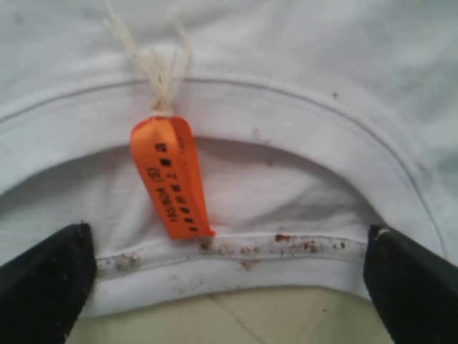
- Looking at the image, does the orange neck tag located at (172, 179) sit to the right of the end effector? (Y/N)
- N
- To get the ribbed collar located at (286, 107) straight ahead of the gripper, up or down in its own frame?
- Go up.
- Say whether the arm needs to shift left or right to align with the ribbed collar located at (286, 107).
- From what I can see, right.
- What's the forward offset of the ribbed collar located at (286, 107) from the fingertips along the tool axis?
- 1.2 centimeters or so.
